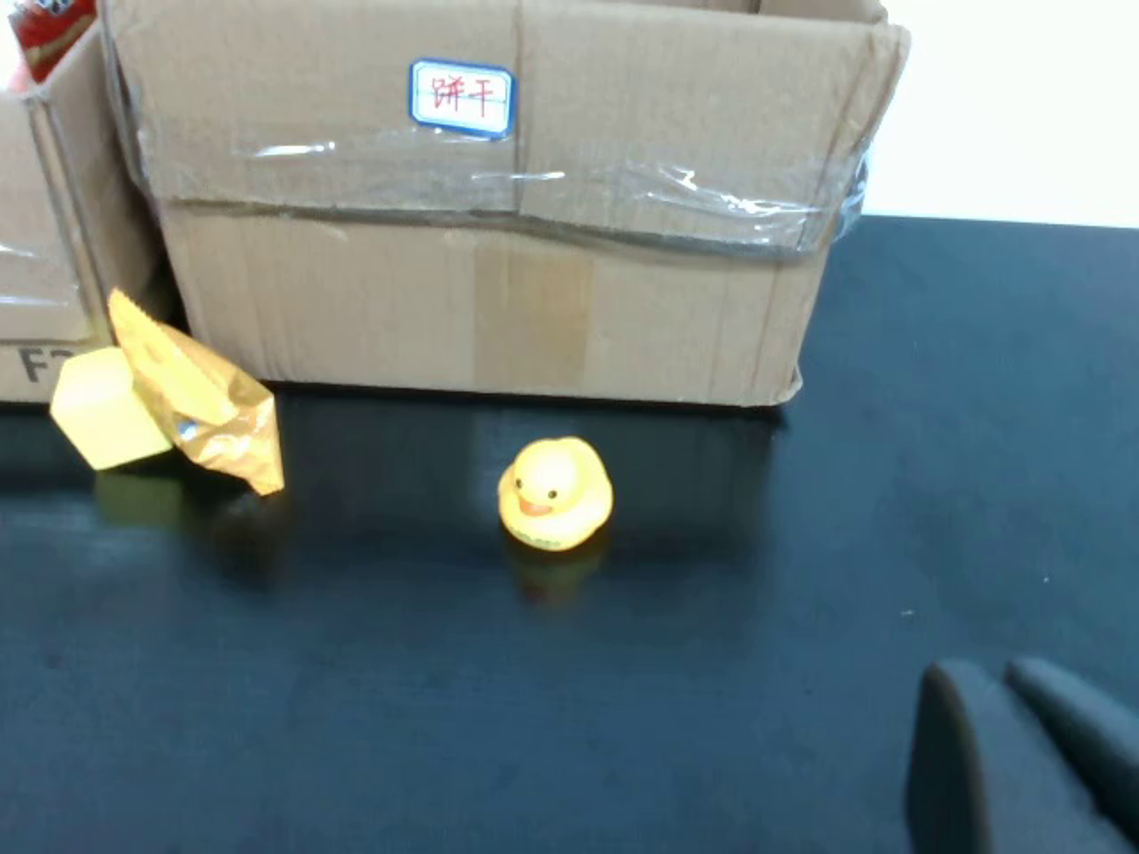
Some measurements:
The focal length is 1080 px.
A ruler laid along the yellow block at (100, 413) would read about 52 mm.
